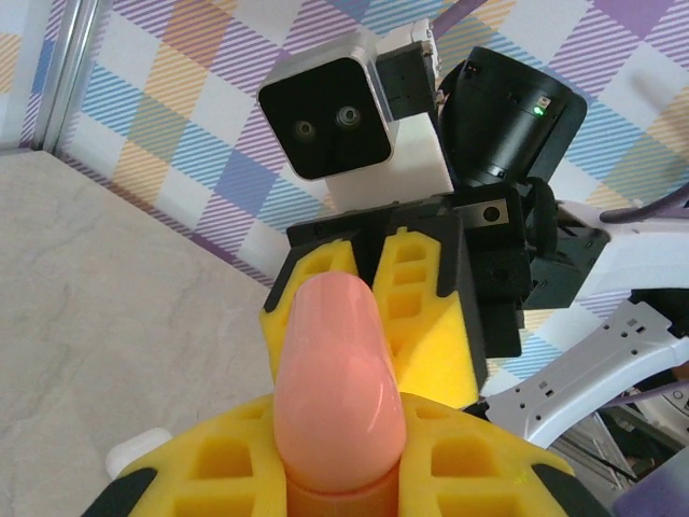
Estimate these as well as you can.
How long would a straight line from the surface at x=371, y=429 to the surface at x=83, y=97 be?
That's roughly 0.847 m.

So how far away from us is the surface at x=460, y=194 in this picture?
Looks like 0.167 m.

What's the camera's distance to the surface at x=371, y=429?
The depth is 0.062 m.

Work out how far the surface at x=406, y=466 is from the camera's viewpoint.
The depth is 0.062 m.

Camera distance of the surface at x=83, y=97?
The camera is 0.717 m from the surface at x=83, y=97.

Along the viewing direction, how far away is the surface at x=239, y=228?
Roughly 0.762 m from the viewpoint.

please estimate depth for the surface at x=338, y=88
0.143 m or so.

